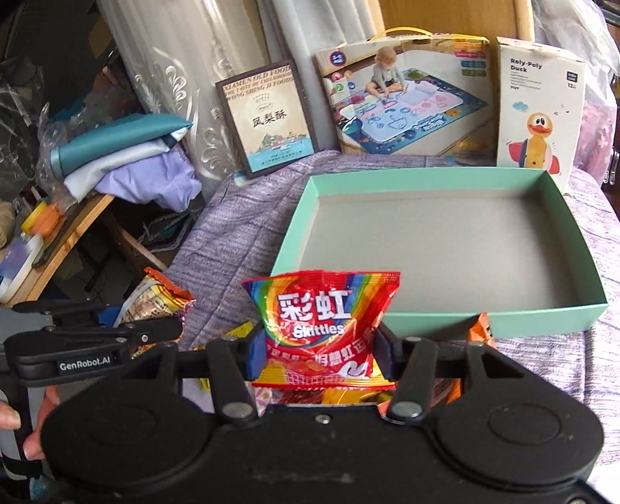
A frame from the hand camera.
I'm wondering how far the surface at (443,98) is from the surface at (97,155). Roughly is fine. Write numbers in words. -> Five hundred eighty-nine millimetres
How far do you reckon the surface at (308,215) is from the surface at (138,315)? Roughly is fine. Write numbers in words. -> Two hundred ninety millimetres
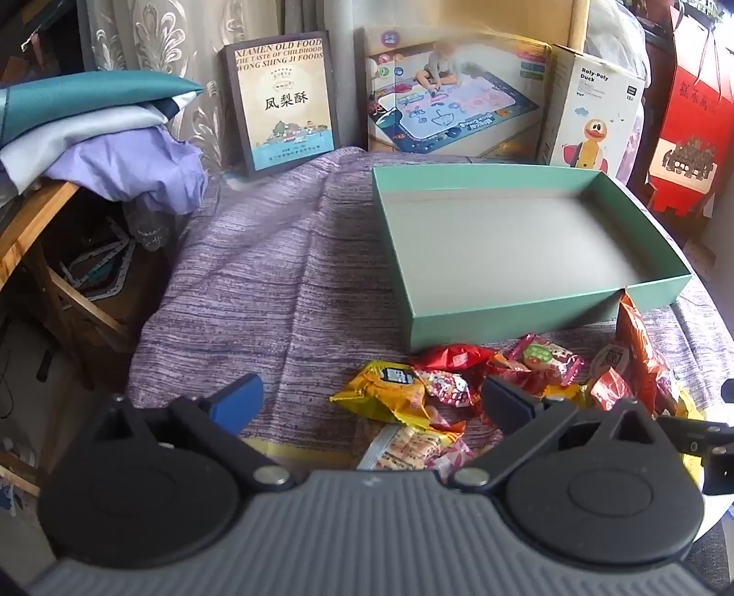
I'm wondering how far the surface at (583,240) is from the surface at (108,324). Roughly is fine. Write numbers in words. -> Eight hundred twenty-eight millimetres
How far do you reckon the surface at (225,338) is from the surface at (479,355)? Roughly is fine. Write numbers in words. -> Two hundred thirty-two millimetres
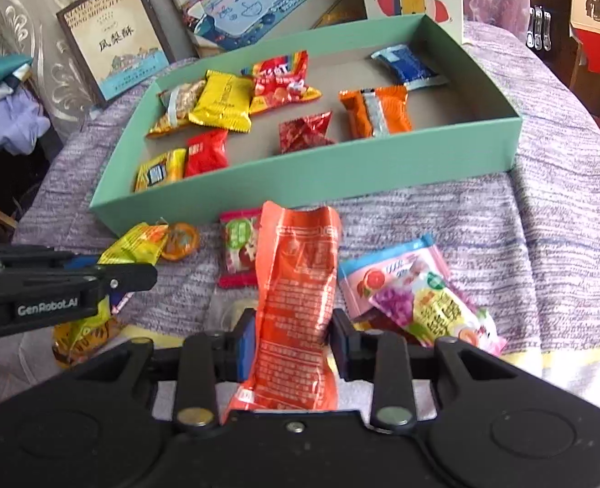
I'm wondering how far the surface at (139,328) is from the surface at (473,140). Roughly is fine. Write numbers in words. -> Two hundred ninety-seven millimetres
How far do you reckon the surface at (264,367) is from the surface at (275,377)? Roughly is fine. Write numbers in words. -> Six millimetres
